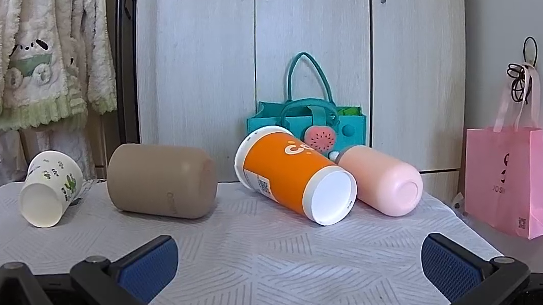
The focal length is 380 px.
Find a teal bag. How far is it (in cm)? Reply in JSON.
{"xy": [307, 119], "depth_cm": 91.2}
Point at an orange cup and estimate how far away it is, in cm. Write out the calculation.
Position in the image: (294, 180)
Endpoints: (278, 203), (314, 150)
Apparent span = √((314 - 278)² + (203 - 150)²) = 64 px
Physical span ≈ 6.7 cm
Depth = focal length · physical span / apparent span = 380 · 6.7 / 64 = 39.8 cm
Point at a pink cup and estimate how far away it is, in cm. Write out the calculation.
Position in the image: (383, 180)
Endpoints: (361, 201), (385, 154)
Apparent span = √((385 - 361)² + (201 - 154)²) = 53 px
Physical span ≈ 5.7 cm
Depth = focal length · physical span / apparent span = 380 · 5.7 / 53 = 40.9 cm
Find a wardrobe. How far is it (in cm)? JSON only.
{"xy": [299, 2], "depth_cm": 104.5}
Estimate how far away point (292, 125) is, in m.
0.91
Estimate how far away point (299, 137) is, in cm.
91.5
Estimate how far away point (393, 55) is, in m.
1.12
